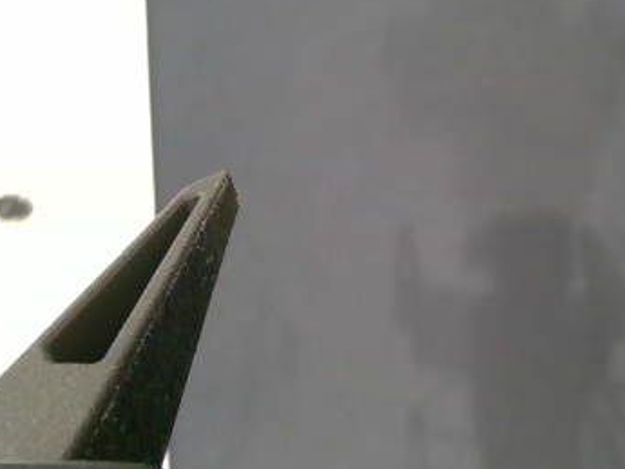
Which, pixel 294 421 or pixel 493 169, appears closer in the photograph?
pixel 493 169

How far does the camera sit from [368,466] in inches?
14.40

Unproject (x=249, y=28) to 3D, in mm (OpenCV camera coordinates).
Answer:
(-39, -131, 377)

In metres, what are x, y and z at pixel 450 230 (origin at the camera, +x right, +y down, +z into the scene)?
(0.082, -0.002, 0.340)

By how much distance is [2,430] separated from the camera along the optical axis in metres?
0.074

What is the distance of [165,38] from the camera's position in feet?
1.306

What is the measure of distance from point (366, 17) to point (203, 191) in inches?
10.57

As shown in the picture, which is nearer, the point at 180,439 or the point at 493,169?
the point at 493,169

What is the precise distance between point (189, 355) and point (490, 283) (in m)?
0.260

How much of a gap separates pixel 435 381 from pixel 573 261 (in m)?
0.108

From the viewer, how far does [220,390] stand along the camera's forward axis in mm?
398

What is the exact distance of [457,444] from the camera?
1.133 feet

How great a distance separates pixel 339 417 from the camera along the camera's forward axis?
371mm

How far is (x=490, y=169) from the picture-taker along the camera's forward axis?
1.081 feet

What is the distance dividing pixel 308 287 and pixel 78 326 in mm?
286

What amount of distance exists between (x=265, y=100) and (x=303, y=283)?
0.384 ft

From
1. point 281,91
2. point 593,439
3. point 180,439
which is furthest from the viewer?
point 180,439

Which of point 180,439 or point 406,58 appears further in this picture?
point 180,439

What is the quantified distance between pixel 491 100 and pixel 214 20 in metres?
0.185

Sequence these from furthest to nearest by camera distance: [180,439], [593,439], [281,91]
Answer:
1. [180,439]
2. [281,91]
3. [593,439]

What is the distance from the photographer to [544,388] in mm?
326

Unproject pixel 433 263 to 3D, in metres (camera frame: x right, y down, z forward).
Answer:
(0.073, 0.017, 0.345)

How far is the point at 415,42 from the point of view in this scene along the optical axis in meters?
0.340
